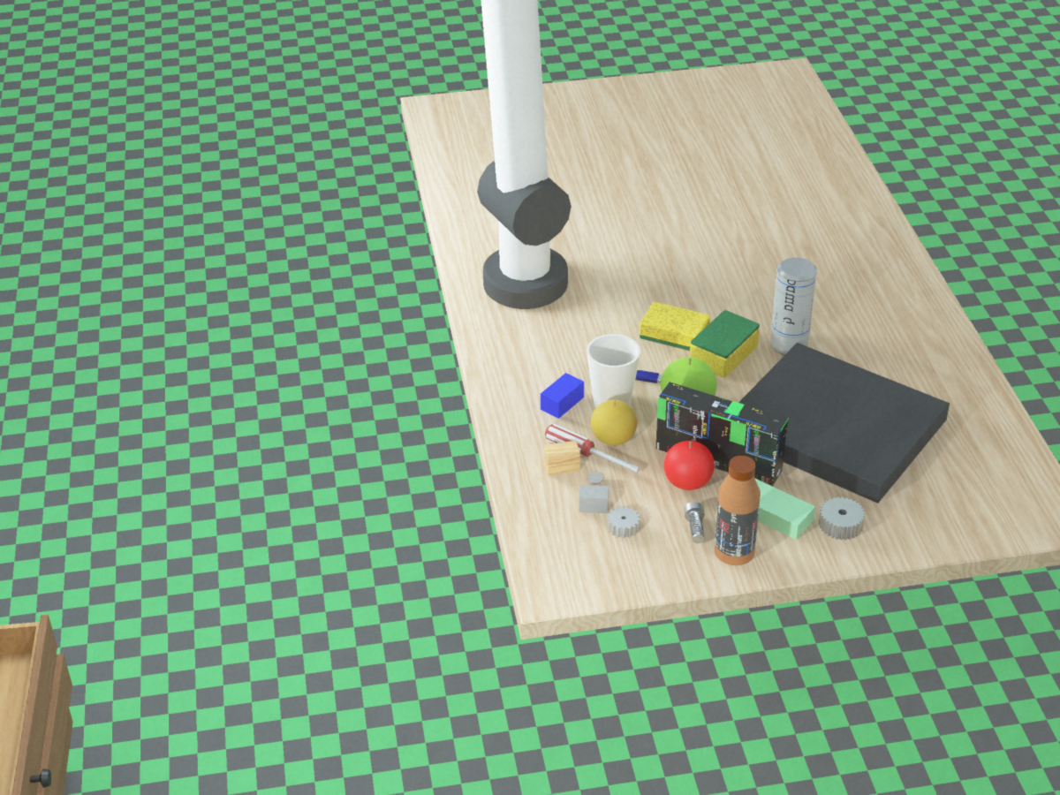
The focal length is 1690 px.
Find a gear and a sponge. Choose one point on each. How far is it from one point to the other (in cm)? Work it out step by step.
Gear: at (842, 518), depth ≈ 205.4 cm
Sponge: at (672, 325), depth ≈ 234.6 cm
Difference in the image plane ≈ 30.6 cm
Depth difference = 234.6 - 205.4 = 29.2 cm
Total distance = √(difference in the image plane² + depth difference²) = √(30.6² + 29.2²) = 42.3 cm
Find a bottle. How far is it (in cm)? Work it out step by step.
Pixel: (738, 513)
Edges: (717, 508), (758, 512)
Apparent size = √((758 - 717)² + (512 - 508)²) = 41 px
Actual size ≈ 4.7 cm
Depth = focal length · actual size / apparent size = 1690 · 4.7 / 41 = 193.7 cm
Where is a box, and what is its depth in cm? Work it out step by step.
Pixel: (722, 429)
Edges: (657, 414), (784, 453)
Apparent size = √((784 - 657)² + (453 - 414)²) = 133 px
Actual size ≈ 16.8 cm
Depth = focal length · actual size / apparent size = 1690 · 16.8 / 133 = 213.5 cm
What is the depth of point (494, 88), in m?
2.23
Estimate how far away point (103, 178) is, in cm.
438.6
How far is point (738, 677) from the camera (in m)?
3.06
